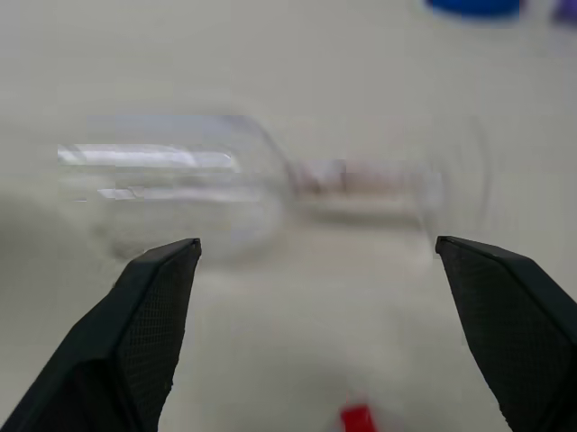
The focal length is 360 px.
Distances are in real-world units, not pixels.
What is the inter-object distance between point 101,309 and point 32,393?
1.5 centimetres

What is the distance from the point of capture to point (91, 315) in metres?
0.061

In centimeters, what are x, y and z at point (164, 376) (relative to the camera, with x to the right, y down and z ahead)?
(-2.4, 3.3, 7.3)

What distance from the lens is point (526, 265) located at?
72mm

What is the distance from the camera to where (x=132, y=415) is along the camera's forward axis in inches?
2.43

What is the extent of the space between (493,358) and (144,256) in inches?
3.09

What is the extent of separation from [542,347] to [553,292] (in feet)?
0.033

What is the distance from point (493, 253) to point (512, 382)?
2.6 cm

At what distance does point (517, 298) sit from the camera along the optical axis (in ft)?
0.225

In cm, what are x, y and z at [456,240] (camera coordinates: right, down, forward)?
(4.6, 0.6, 9.4)

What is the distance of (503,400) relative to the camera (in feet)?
0.233

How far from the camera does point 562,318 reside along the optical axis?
2.37 inches

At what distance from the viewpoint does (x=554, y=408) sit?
0.198 feet

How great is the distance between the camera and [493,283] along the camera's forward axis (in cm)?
7.6

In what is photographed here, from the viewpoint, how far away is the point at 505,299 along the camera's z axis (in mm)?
72

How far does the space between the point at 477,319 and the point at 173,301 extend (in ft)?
0.230

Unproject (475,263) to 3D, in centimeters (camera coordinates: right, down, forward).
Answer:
(4.5, 1.1, 8.3)
